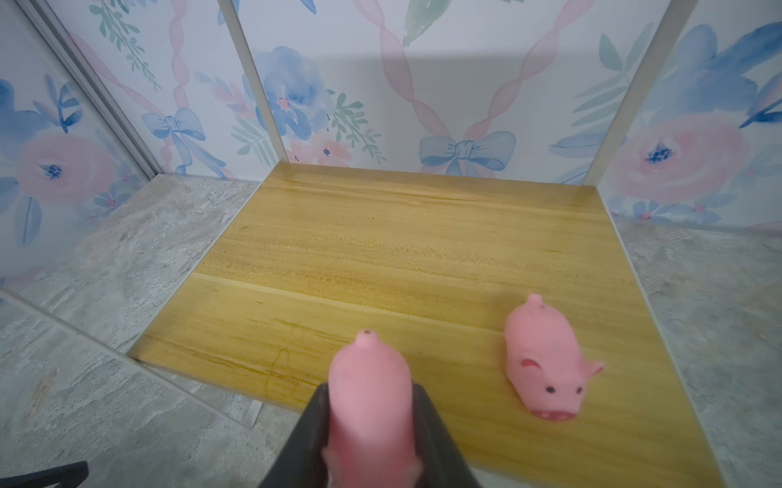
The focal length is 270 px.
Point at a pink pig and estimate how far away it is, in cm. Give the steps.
Position in the image: (550, 371)
Edge pixels: (514, 387), (575, 337)
Span in pixels = √((575 − 514)² + (387 − 337)²) = 79 px
Physical span ≈ 3.3 cm
Depth = focal length × physical span ÷ span in pixels = 270 × 3.3 ÷ 79 = 11.3 cm
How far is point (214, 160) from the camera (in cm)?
59.3
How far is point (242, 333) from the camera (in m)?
0.165
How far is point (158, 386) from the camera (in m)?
0.315
